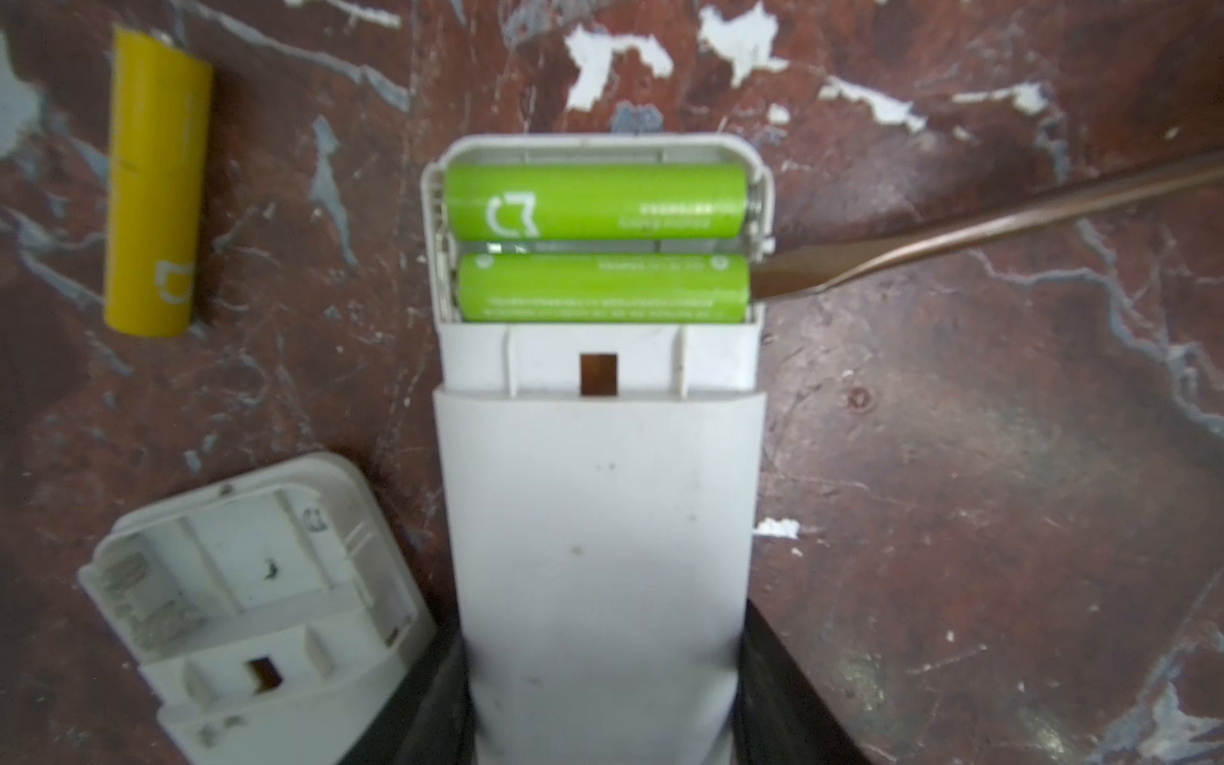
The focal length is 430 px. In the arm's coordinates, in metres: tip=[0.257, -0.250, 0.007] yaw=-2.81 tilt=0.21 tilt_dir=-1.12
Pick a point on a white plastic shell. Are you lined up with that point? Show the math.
White plastic shell: at (601, 495)
Going straight down, the gripper lands at: (605, 629)
Gap right in the picture ~ -0.001 m
Gap up in the picture ~ 0.040 m
Picture right, in the arm's axes = (cos(yaw), sin(yaw)) = (cos(-2.81), sin(-2.81)) = (-0.946, -0.326)
Picture up, in the arm's axes = (-sin(yaw), cos(yaw)) = (0.326, -0.946)
Move = gap right * picture right + gap up * picture up = -0.001 * (-0.946, -0.326) + 0.040 * (0.326, -0.946) = (0.014, -0.038) m
Target = tip + move = (0.257, -0.250) + (0.014, -0.038) = (0.271, -0.288) m
Distance to move = sqrt(0.014**2 + (-0.038)**2) = 0.040 m
Lined up (within 0.02 m)? 0.040 >= 0.02, so no
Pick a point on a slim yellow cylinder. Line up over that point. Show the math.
Slim yellow cylinder: at (163, 81)
Going straight down, the gripper lands at: (605, 629)
Gap right in the picture ~ -0.065 m
Gap up in the picture ~ 0.097 m
Picture right, in the arm's axes = (cos(yaw), sin(yaw)) = (cos(-2.81), sin(-2.81)) = (-0.946, -0.326)
Picture up, in the arm's axes = (-sin(yaw), cos(yaw)) = (0.326, -0.946)
Move = gap right * picture right + gap up * picture up = -0.065 * (-0.946, -0.326) + 0.097 * (0.326, -0.946) = (0.093, -0.071) m
Target = tip + move = (0.257, -0.250) + (0.093, -0.071) = (0.350, -0.321) m
Distance to move = sqrt(0.093**2 + (-0.071)**2) = 0.117 m
Already lined up (within 0.02 m)? 0.117 >= 0.02, so no
